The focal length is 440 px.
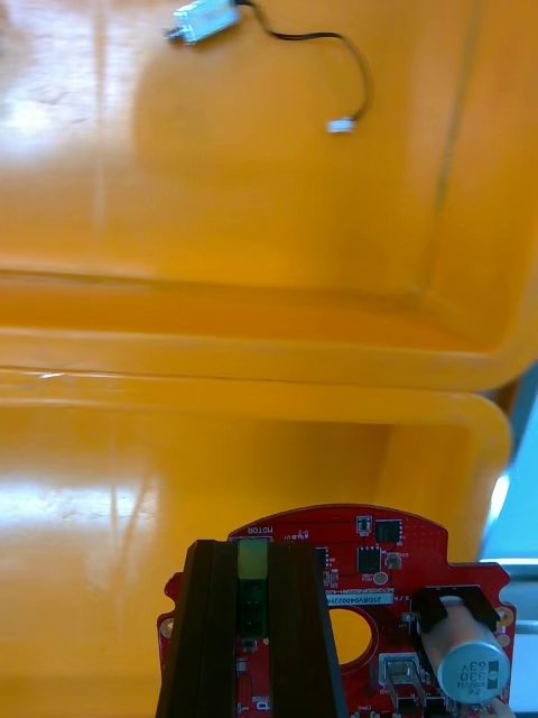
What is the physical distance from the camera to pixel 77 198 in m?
0.190

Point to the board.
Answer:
[370,557]

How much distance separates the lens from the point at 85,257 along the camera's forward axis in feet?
0.653

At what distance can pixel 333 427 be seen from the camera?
237mm

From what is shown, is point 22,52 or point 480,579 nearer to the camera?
point 480,579

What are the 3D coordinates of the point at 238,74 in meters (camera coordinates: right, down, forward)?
(-0.008, -0.112, 0.179)

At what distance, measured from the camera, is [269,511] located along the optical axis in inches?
9.92

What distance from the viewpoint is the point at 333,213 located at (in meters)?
0.201

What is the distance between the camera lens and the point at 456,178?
19.1cm

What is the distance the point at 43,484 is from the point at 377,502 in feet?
0.611

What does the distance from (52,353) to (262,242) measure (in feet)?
0.340

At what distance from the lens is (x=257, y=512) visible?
0.826 feet

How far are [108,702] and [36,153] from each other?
34.0 centimetres

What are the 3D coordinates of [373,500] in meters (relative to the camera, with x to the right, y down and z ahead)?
(0.067, 0.088, 0.254)

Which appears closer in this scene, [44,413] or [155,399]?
[155,399]

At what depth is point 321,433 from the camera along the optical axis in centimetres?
23.8

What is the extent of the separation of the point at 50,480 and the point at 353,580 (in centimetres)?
17.6
